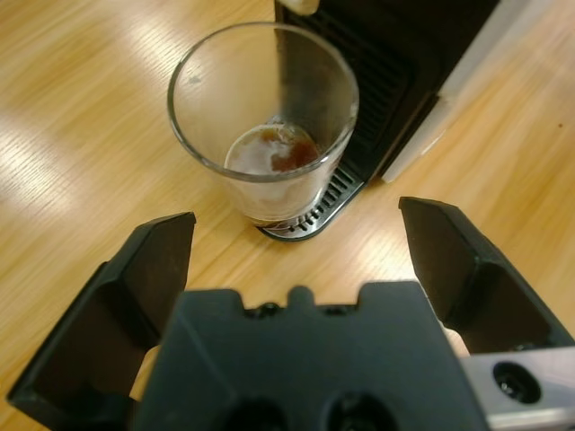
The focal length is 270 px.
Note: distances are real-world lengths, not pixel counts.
The segment joining point x=57, y=92 and point x=153, y=18 has a length of one hundred ten millimetres.
From where the picture was taken, point x=300, y=266 is about one hundred ninety-three millimetres away.
The actual distance between point x=300, y=266 and point x=92, y=199 is close to one hundred sixty-four millimetres.
The depth at point x=33, y=152 is two hundred eight millimetres.
Point x=153, y=18 sits two hundred forty-seven millimetres from the camera.
From the lens, point x=142, y=160 is about two hundred nine millimetres away.
